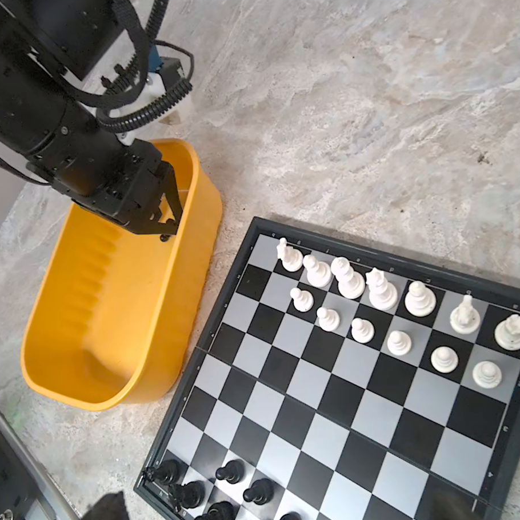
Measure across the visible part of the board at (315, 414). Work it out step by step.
Actual size ≈ 25.1 cm
Edge pixels: (184, 371), (511, 478)
Size in the image = sqrt((511 - 184)^2 + (478 - 371)^2) = 344 px
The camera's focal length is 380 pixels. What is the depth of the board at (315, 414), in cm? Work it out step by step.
Distance = focal length * actual size / size in the image = 380 * 25.1 / 344 = 27.7 cm
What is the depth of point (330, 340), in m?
0.297
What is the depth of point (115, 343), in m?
0.418
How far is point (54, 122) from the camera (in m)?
0.266
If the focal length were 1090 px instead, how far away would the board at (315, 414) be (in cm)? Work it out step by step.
Distance = focal length * actual size / size in the image = 1090 * 25.1 / 344 = 79.5 cm
